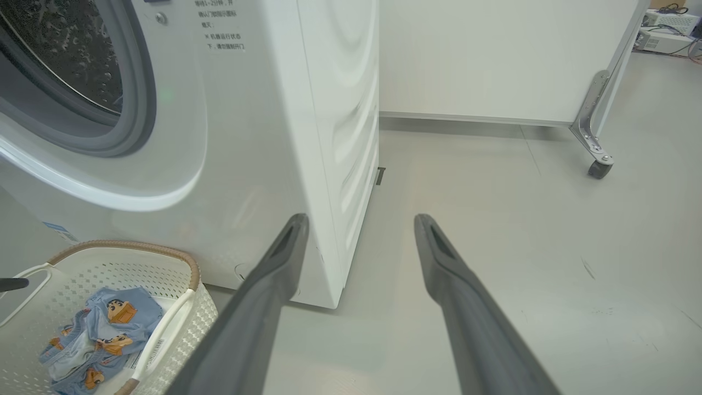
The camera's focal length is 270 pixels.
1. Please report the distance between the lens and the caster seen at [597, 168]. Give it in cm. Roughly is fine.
70 cm.
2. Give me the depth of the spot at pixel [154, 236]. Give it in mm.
408 mm.
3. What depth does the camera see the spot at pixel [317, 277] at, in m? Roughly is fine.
0.39 m.
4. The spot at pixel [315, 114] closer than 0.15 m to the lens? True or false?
False.
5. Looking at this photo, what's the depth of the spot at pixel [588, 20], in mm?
628 mm.
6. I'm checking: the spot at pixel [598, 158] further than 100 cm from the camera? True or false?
False.
